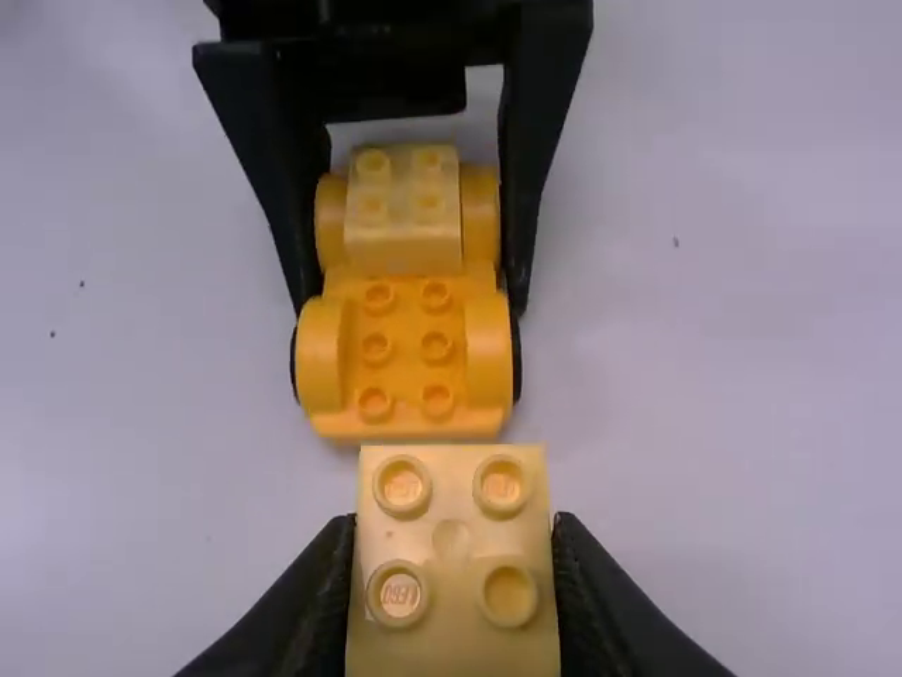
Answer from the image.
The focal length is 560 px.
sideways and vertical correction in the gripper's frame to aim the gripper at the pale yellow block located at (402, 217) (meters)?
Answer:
Left: 0.015 m, up: 0.038 m
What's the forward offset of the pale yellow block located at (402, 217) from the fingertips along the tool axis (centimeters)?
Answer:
8.1 cm
